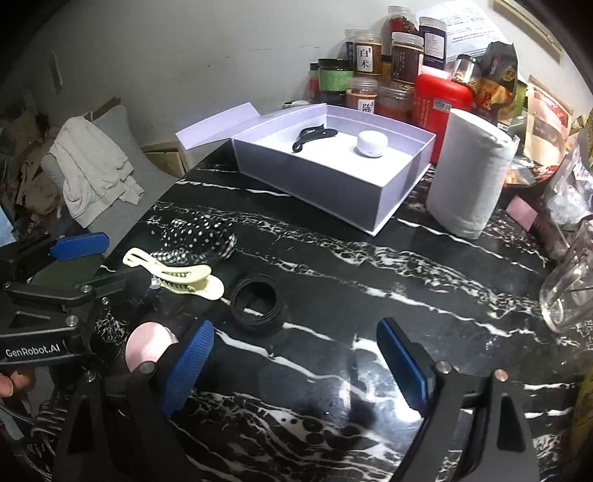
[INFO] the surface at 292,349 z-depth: 0.162 m
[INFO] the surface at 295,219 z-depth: 0.251 m
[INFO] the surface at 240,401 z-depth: 0.138 m
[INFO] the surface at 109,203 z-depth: 0.635 m
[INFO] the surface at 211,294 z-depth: 0.189 m
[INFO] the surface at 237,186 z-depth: 0.305 m
